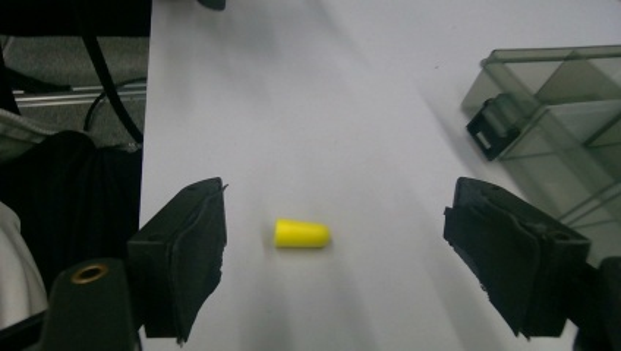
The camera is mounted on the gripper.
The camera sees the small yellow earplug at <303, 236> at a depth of 0.138 meters.
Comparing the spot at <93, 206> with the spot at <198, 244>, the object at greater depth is the spot at <93, 206>.
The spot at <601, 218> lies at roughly 0.137 meters from the camera.
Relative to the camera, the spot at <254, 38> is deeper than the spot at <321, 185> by 0.073 meters.
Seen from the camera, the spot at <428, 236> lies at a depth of 0.156 meters.
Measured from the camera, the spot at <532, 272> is 0.065 meters away.
